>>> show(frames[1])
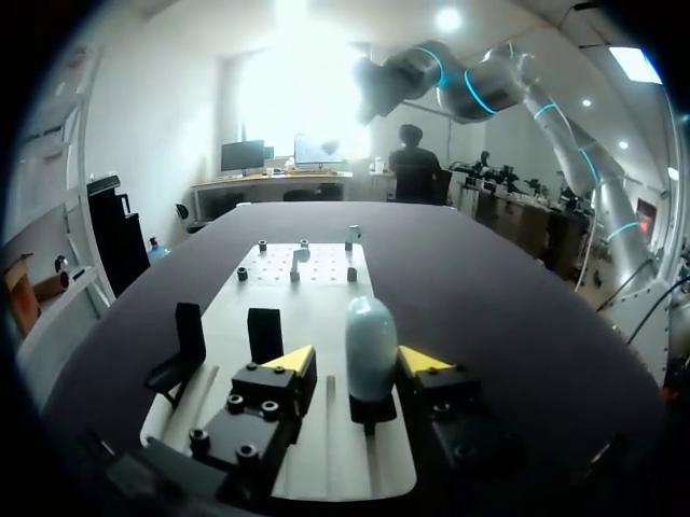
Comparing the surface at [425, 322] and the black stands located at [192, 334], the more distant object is the surface at [425, 322].
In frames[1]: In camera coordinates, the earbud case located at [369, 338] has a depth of 9.1 centimeters.
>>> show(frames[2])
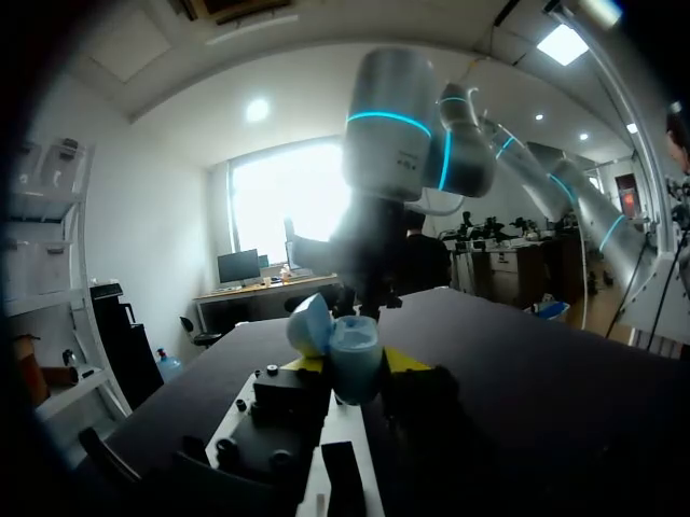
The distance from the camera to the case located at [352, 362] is 9.5 centimeters.
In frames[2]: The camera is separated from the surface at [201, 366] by 33.6 centimeters.
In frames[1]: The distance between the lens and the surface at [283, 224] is 44.1 centimeters.
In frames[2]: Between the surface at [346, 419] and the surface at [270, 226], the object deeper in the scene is the surface at [270, 226].
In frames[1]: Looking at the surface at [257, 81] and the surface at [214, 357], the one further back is the surface at [257, 81].
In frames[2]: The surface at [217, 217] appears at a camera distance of 257.3 centimeters.
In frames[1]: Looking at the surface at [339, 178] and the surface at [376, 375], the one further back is the surface at [339, 178].
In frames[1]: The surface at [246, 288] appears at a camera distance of 21.4 centimeters.
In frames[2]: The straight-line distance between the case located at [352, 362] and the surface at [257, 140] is 290.8 centimeters.
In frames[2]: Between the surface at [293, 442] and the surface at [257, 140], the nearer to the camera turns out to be the surface at [293, 442].
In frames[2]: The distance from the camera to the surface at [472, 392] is 18.7 centimeters.
